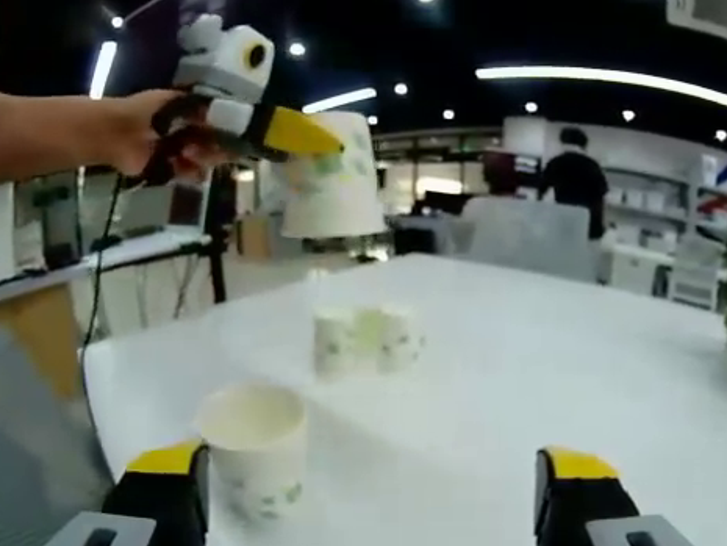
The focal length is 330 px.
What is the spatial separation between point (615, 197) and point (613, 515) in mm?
5262

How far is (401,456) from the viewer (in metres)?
0.264

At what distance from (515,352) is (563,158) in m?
2.071

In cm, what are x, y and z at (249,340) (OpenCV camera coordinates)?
(-18.9, 10.8, 51.7)

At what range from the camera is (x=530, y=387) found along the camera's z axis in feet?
1.205

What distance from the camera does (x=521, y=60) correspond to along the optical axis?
9.782 feet

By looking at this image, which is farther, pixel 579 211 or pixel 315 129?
pixel 579 211

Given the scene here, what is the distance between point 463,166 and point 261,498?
19.488ft

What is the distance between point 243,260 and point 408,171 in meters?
3.413

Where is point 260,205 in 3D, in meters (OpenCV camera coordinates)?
(-1.861, -1.244, 5.744)

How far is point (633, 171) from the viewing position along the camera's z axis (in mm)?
3479

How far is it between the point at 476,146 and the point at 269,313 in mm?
5634

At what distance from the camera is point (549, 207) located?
105.6 cm

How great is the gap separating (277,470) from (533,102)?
5.445 meters

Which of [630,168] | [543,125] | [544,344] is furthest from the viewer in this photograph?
[543,125]

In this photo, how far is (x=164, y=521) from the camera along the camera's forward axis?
0.176 ft

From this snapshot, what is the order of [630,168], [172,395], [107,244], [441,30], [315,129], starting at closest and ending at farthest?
[315,129], [172,395], [107,244], [441,30], [630,168]

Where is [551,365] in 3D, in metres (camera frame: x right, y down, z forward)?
(0.277, 0.130, 0.418)

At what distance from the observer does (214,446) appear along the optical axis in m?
0.153

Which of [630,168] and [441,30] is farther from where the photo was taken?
[630,168]

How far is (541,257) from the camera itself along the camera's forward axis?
106.9cm

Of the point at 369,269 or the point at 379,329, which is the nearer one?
the point at 379,329

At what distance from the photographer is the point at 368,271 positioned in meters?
1.032
